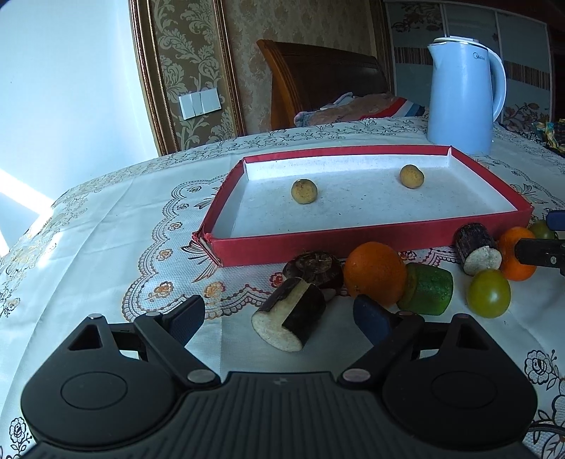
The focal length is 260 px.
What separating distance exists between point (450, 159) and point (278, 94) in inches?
39.69

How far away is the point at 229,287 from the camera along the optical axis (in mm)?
193

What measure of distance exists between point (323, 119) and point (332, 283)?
1068 millimetres

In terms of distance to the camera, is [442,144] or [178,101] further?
[178,101]

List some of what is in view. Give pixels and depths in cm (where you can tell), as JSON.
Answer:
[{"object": "red tray", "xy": [353, 243]}, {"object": "green tomato", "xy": [488, 297], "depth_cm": 12.5}, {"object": "dark round fruit", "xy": [314, 266], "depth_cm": 17.3}, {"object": "lace tablecloth", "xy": [105, 230]}, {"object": "light blue kettle", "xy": [463, 94], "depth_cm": 34.6}, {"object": "wooden chair", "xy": [317, 77], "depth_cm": 128.3}]

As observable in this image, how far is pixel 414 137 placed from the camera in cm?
48.4

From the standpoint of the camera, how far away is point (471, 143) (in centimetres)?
38.1

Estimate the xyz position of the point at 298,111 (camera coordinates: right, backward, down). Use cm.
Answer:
(8.7, -115.1, -58.7)

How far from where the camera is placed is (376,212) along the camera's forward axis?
255 mm

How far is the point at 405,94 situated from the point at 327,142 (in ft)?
11.179

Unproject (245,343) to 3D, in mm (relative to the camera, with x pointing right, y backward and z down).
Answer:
(-21, -153, 66)

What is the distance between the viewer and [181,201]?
0.342m

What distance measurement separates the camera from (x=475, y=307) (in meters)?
0.133

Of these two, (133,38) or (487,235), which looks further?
(133,38)

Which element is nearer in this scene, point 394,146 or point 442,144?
point 394,146

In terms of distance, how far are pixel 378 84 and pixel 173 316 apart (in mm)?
2667

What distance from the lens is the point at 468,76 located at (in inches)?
12.67

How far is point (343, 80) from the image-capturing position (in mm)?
1535
